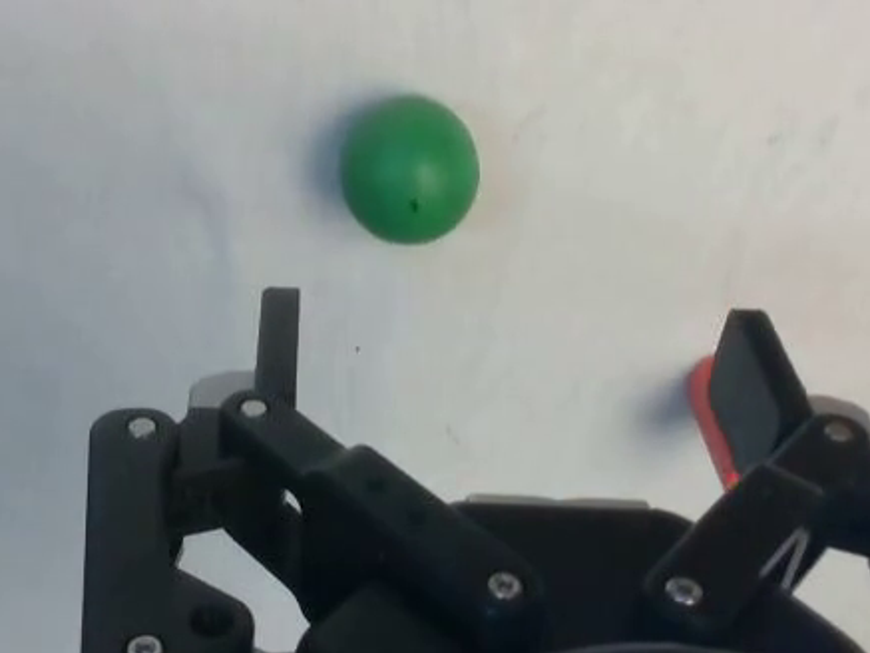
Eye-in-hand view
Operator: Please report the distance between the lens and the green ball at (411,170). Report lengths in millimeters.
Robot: 362 mm
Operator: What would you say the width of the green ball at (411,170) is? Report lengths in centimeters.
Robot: 4.3 cm
